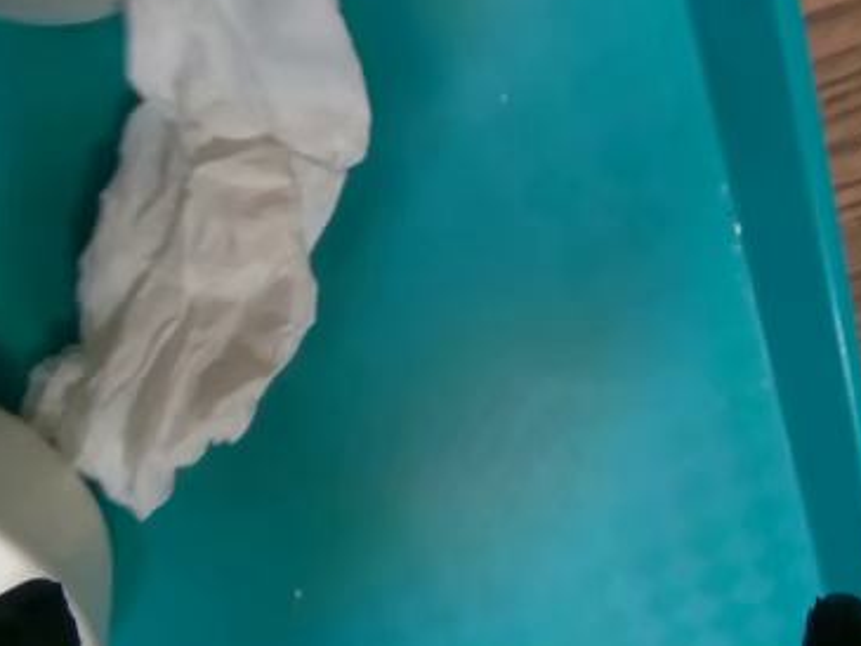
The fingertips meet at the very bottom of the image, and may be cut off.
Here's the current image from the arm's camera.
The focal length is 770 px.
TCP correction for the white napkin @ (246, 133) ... 4 cm to the left, then 5 cm up
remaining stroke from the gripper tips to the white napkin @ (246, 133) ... 8 cm
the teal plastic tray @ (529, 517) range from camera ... 21 cm
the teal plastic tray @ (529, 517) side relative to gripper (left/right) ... right
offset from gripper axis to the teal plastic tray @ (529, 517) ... 3 cm to the right, then 6 cm down
